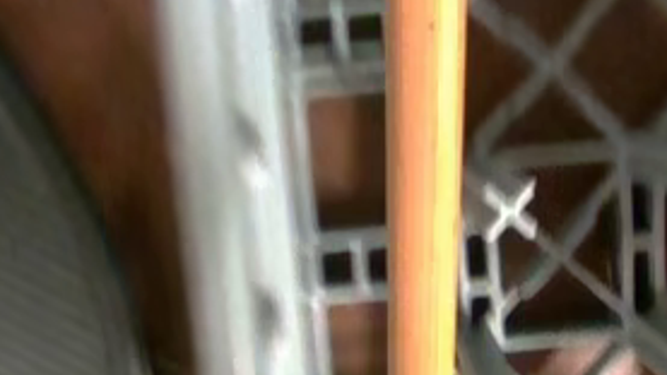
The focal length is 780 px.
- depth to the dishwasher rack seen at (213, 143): 0.146 meters
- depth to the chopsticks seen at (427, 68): 0.077 meters
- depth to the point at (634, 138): 0.230 meters
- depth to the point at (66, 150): 0.244 meters
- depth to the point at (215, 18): 0.146 meters
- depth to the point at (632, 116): 0.229 meters
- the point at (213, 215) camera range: 0.148 meters
